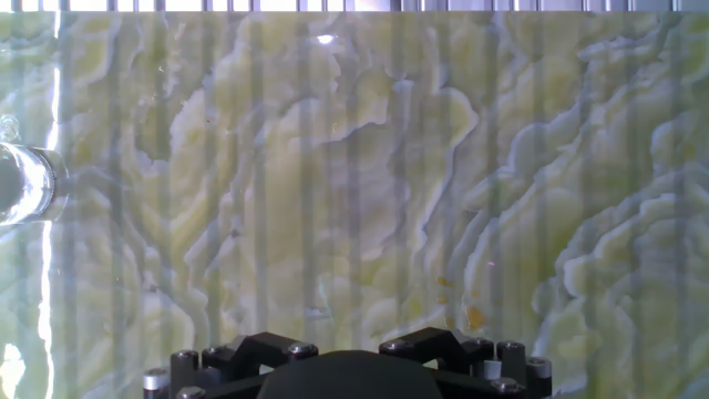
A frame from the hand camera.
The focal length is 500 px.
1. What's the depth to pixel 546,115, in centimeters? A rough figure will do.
43 centimeters
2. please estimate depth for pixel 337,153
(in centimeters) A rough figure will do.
42 centimeters
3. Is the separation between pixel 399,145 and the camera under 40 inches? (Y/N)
Y
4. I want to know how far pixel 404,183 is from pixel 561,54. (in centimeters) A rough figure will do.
17 centimeters
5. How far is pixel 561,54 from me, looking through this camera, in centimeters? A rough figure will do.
43 centimeters
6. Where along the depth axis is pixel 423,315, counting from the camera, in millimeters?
423 millimeters
